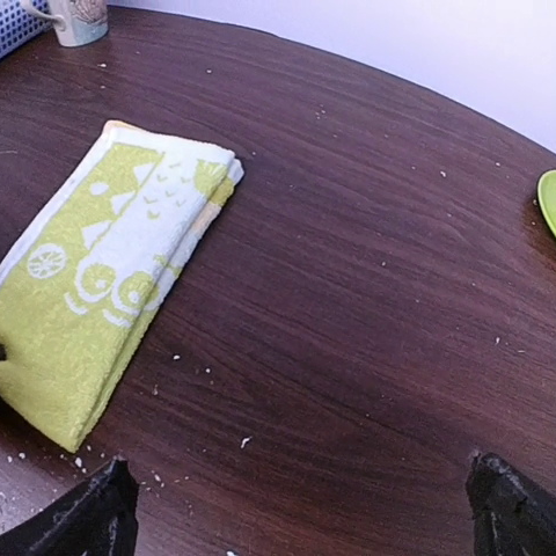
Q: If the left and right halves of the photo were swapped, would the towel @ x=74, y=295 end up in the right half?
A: yes
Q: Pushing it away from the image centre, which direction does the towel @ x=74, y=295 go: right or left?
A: left
